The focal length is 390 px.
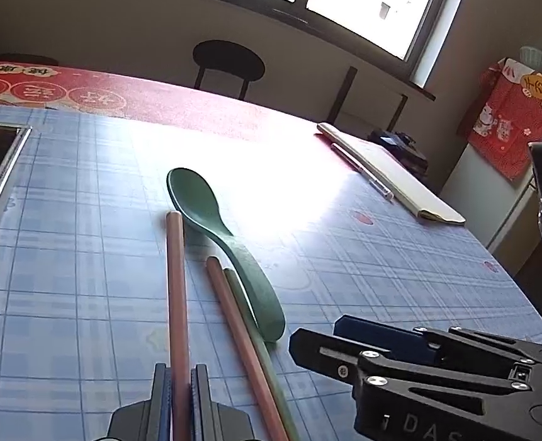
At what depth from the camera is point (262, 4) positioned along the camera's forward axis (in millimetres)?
1256

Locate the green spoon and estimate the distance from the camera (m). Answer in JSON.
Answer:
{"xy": [220, 240], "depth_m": 0.231}

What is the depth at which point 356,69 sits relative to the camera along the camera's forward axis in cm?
150.8

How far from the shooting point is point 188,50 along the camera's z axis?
3.969ft

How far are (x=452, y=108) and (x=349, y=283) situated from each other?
6.200ft

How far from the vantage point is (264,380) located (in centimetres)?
17.1

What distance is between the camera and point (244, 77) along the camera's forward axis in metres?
1.253

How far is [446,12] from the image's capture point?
61.77 inches

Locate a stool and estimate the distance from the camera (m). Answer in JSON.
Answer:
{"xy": [229, 60], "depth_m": 1.207}

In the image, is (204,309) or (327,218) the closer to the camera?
(204,309)

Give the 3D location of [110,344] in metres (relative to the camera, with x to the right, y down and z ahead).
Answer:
(-0.070, 0.055, 0.155)

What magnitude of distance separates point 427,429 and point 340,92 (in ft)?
5.203

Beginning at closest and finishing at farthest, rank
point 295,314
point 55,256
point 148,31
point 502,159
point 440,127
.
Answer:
point 55,256, point 295,314, point 148,31, point 502,159, point 440,127

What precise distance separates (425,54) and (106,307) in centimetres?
195.3

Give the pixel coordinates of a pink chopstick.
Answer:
(175, 297)

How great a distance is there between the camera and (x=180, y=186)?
0.883 ft

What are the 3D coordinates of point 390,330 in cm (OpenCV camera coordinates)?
(6.3, 5.3, 18.8)

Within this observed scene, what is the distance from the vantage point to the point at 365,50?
1.592 metres

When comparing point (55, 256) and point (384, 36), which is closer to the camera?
point (55, 256)

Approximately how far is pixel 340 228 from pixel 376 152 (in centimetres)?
41.0

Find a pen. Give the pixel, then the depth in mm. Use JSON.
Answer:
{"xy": [365, 173], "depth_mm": 556}
